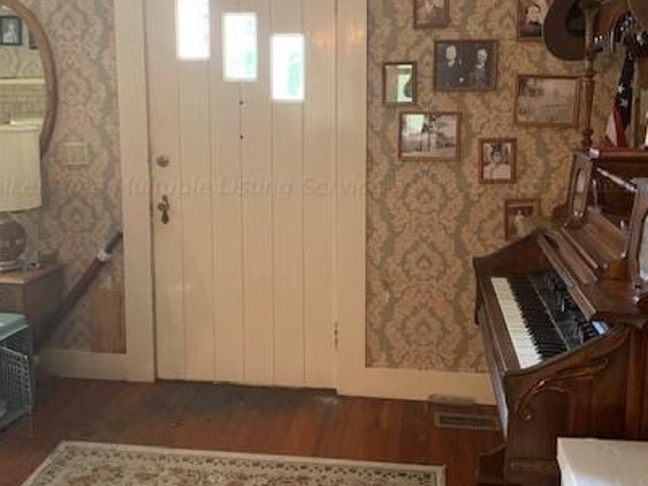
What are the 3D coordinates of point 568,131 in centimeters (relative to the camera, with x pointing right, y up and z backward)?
(104, 48, -305)

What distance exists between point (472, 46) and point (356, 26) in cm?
50

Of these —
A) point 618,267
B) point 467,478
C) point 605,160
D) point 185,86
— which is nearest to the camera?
point 618,267

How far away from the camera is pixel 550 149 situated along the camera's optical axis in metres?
3.07

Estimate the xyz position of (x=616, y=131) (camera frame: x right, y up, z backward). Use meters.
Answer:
(1.06, 0.41, -2.61)

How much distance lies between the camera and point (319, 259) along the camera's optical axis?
3.30m

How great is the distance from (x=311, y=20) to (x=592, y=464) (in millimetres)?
2151

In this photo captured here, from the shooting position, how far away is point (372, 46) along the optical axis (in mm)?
3065

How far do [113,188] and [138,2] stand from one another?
0.87 metres

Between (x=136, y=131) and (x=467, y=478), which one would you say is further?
(x=136, y=131)

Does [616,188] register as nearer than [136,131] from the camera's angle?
Yes

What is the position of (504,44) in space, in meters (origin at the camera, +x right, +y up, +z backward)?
(0.77, 0.85, -3.01)

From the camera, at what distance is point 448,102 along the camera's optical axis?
10.1 ft

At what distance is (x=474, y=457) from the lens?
9.31ft

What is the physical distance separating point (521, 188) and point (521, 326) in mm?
1116

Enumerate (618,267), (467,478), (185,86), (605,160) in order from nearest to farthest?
(618,267), (605,160), (467,478), (185,86)

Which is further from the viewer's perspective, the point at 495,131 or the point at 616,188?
the point at 495,131

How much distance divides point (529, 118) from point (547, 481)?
1715mm

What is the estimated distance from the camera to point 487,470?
105 inches

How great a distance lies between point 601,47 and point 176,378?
238cm

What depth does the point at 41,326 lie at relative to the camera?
11.2 ft

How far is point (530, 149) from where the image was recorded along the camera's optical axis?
10.1 feet

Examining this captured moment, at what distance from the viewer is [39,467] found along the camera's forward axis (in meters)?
2.73
